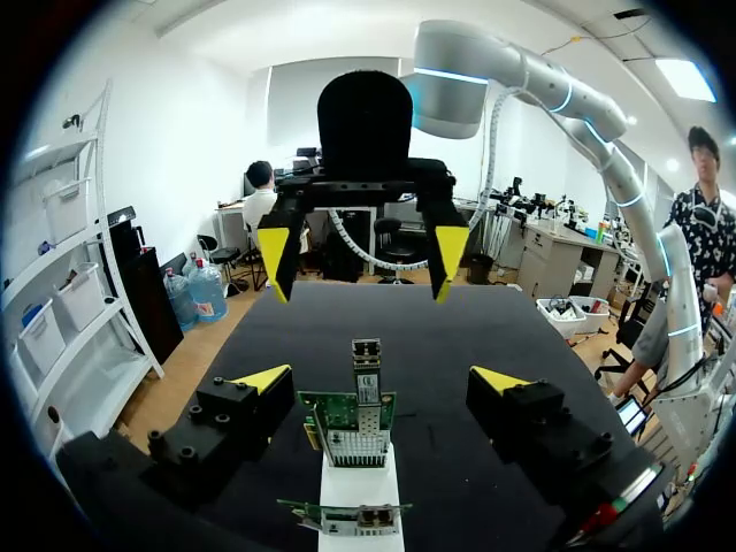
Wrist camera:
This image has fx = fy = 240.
1. Looking at this photo, is pixel (428, 312) or pixel (392, 194) farther from where the picture was taken? Reply in plain English.
Probably pixel (428, 312).
2. What's the spatial distance between pixel (200, 121) and pixel (392, 194), in millimetres? Reply in plain English.
About 2778 mm, straight-line.
3. Find which of pixel (244, 401) and pixel (291, 182) lies farther from the camera. Reply in plain English.
Pixel (291, 182) is more distant.
4. How far does the camera sit from pixel (483, 363), in millimetres? Reply in plain English.
Roughly 364 mm from the viewpoint.
5. How far away from the viewer does pixel (200, 121) sit, in millimetres? Reply in plain English.
That's 1541 mm.
6. Measure how far pixel (244, 401) and pixel (291, 182) are from each other. Report lengths in millimetres. Reply in plain English.
Best guess: 150 mm.
7. distance camera pixel (360, 238)
Report lengths in millimetres. Reply in plain English.
I'd estimate 2307 mm.
